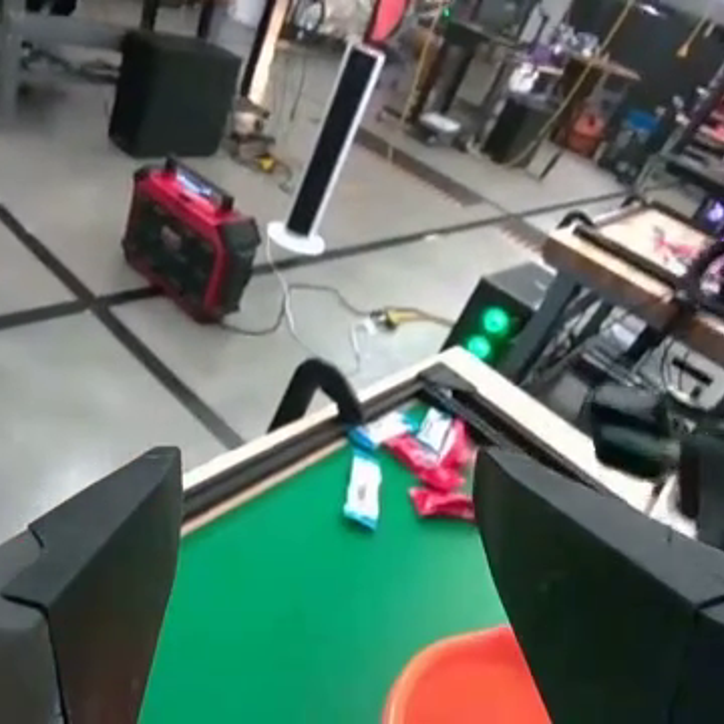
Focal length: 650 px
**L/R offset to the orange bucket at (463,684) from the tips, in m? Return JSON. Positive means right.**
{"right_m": 0.095}

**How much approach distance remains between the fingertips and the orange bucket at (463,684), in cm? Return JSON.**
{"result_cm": 18.7}

